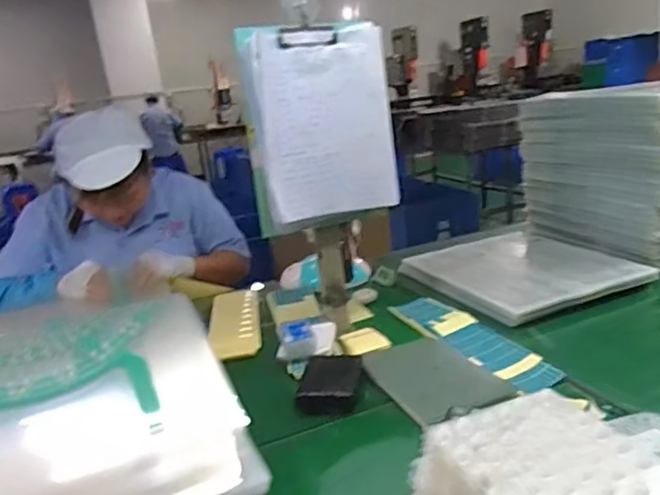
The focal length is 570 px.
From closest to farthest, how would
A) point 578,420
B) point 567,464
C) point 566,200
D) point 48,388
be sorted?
1. point 567,464
2. point 578,420
3. point 48,388
4. point 566,200

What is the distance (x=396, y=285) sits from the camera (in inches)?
46.07

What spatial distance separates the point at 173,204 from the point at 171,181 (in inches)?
2.21

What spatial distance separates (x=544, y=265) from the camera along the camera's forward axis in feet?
3.518

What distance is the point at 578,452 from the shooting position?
39.4cm

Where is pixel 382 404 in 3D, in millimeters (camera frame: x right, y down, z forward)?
(70, 210, 760)

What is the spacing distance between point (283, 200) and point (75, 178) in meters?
0.536

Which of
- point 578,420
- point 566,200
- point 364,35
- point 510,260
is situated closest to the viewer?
point 578,420

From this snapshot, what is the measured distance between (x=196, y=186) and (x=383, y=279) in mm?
523

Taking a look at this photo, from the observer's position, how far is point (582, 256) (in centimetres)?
105.7

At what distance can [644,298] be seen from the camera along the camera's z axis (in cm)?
99.5

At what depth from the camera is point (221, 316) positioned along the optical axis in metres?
1.283

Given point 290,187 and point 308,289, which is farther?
point 308,289

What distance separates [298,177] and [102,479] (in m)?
0.491

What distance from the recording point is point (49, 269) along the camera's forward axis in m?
1.332

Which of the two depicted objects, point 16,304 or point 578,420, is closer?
point 578,420

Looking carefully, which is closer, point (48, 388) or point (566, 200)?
point (48, 388)

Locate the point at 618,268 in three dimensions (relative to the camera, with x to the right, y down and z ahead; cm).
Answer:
(50.9, 3.6, 98.8)

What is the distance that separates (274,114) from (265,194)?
0.121 metres

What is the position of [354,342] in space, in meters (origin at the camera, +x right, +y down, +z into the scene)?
(0.041, 0.159, 0.952)

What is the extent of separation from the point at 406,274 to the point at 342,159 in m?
0.374

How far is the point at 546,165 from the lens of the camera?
1270 mm

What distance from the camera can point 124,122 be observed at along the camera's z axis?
1312 millimetres
